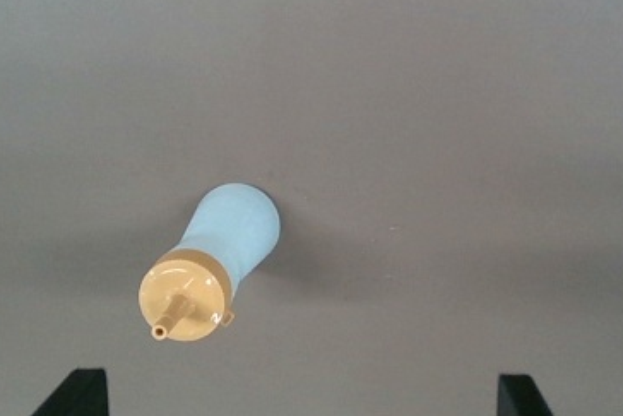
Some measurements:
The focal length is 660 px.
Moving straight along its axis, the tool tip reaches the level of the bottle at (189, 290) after 22 cm.
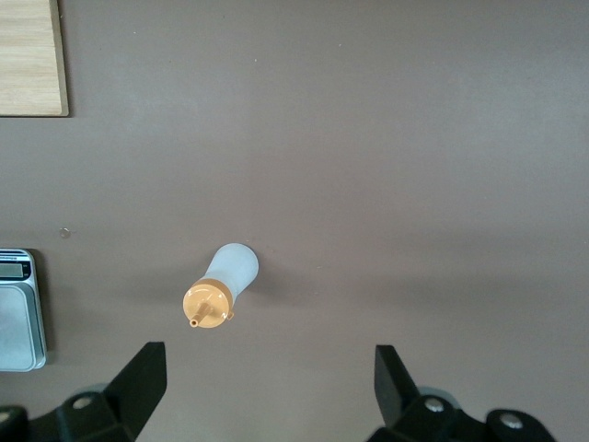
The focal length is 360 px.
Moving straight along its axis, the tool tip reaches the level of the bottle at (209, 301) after 23 cm.
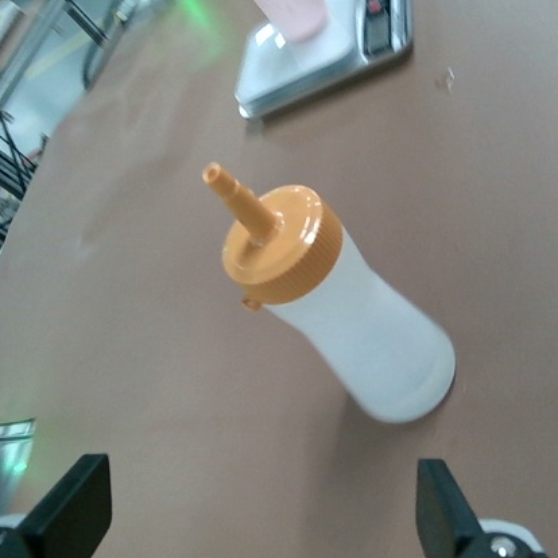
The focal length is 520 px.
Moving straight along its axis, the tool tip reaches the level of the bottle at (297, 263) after 5 cm.
